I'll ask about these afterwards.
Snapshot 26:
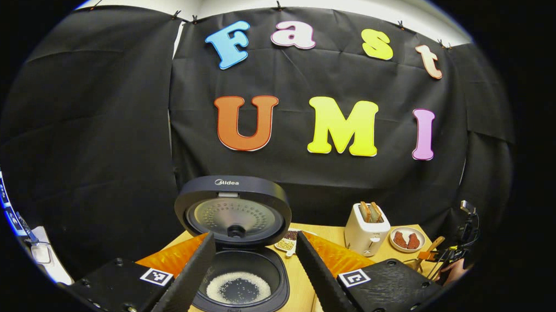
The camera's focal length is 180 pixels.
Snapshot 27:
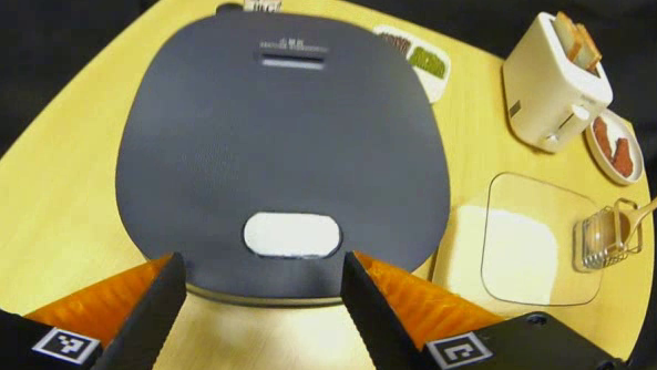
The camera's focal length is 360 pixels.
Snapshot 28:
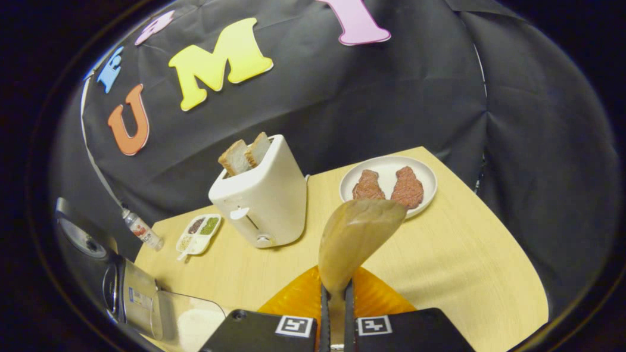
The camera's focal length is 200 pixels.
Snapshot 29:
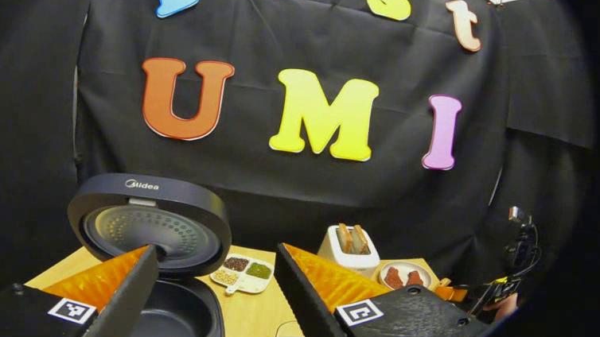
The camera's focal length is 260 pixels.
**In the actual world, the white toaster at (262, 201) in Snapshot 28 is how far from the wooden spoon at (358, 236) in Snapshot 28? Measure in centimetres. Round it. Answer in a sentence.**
The direct distance between the white toaster at (262, 201) in Snapshot 28 and the wooden spoon at (358, 236) in Snapshot 28 works out to 23 cm.

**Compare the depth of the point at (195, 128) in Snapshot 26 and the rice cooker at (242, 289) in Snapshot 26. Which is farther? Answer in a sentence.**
Looking at the point at (195, 128) in Snapshot 26 and the rice cooker at (242, 289) in Snapshot 26, the one further back is the point at (195, 128) in Snapshot 26.

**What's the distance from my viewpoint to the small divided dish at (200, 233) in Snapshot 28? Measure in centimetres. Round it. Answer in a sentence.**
The camera's distance to the small divided dish at (200, 233) in Snapshot 28 comes out to 45 cm.

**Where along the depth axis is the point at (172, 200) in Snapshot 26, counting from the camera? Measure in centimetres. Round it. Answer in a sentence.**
The estimated depth of the point at (172, 200) in Snapshot 26 from the camera is 83 cm.

